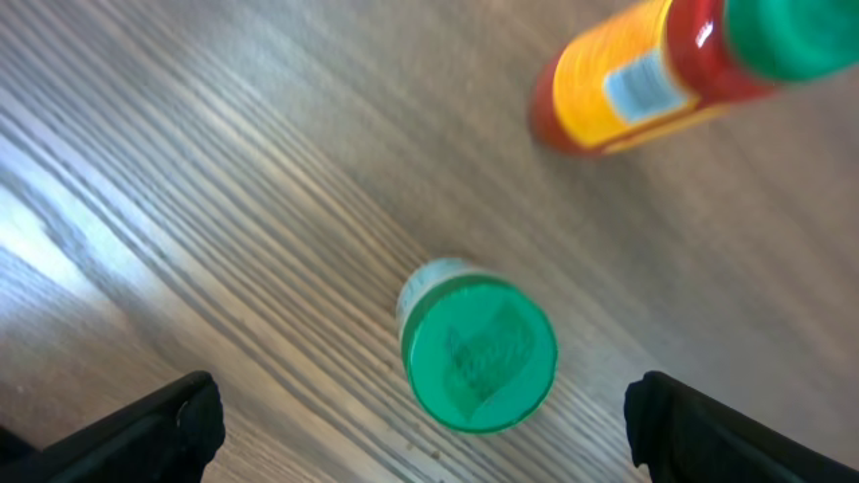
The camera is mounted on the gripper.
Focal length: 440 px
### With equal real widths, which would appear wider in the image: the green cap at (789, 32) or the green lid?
the green cap

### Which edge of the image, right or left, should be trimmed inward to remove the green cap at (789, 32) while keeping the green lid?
right

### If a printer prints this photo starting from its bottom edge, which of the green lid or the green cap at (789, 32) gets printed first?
the green lid

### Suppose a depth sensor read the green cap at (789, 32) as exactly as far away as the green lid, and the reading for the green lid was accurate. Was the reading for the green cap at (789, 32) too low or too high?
too high

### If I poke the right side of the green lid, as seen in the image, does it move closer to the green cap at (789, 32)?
no

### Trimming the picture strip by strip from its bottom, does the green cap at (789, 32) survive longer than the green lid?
yes

